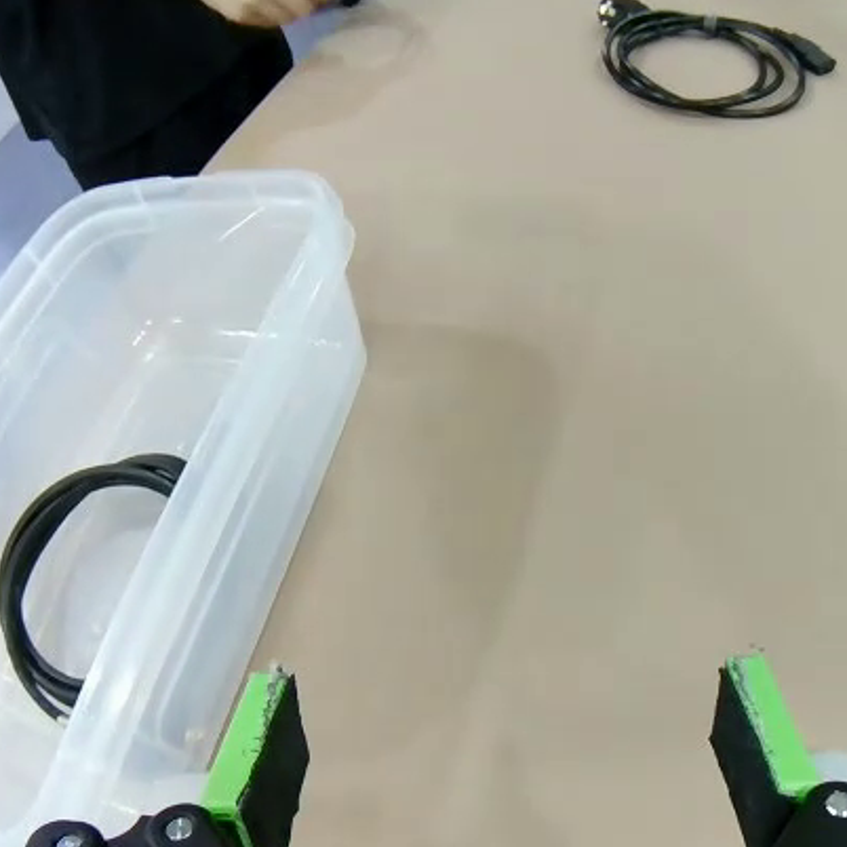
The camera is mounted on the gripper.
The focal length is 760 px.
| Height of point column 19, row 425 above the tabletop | 56 millimetres |
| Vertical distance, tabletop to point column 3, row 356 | 89 millimetres |
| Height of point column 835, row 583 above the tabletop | 0 millimetres |
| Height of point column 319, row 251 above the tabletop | 111 millimetres |
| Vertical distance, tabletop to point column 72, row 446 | 18 millimetres |
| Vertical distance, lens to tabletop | 323 millimetres |
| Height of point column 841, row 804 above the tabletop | 216 millimetres |
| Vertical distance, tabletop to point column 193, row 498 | 112 millimetres |
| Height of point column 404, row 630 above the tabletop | 0 millimetres |
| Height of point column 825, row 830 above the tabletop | 220 millimetres |
